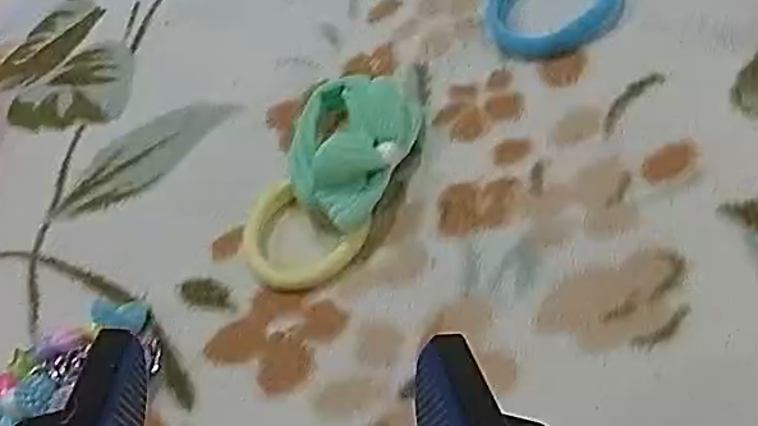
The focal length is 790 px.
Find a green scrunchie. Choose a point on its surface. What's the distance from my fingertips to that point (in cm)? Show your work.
Where the fingertips would meet: pixel (275, 364), depth ≈ 12.9 cm
Green scrunchie: pixel (341, 173), depth ≈ 21.2 cm
Forward = object depth − fingertip depth = 21.2 − 12.9 = 8.3 cm
Right of the fingertips ≈ 1.9 cm
Down from the fingertips ≈ -2.9 cm
Distance = √(forward² + right² + down²) = √(8.3² + 1.9² + (-2.9)²) = 9.0 cm
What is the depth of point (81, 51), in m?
0.354
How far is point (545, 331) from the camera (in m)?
0.162
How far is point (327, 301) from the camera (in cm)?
20.3
